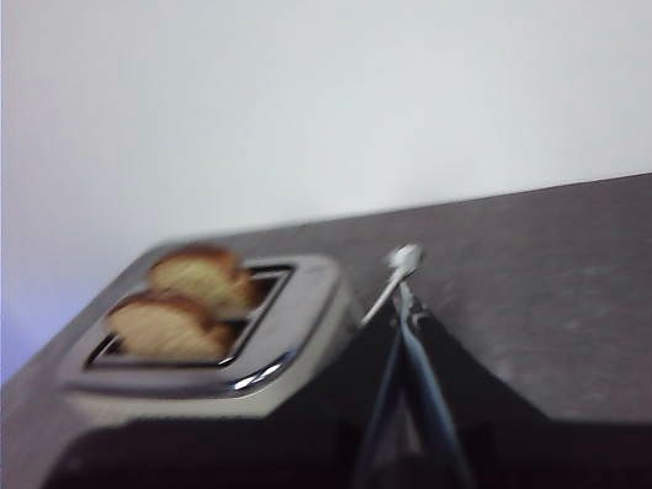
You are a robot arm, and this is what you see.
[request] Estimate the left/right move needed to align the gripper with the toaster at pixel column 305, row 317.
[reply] 7.6cm to the left
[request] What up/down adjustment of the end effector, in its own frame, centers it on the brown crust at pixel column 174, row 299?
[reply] 15.8cm down
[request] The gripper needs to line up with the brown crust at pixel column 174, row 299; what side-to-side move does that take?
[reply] 18.2cm to the left
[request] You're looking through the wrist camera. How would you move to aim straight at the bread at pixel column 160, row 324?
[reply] 19.3cm to the left and 17.8cm down
